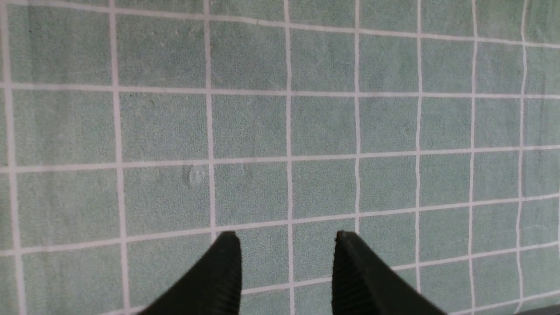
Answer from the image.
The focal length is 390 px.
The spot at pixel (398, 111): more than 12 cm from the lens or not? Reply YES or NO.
YES.
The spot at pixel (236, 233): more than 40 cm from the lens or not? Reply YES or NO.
NO.
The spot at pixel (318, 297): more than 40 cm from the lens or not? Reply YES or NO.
NO.
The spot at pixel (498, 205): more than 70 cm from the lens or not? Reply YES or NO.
NO.
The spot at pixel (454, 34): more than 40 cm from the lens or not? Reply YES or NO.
NO.
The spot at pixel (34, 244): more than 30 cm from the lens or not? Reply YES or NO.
NO.
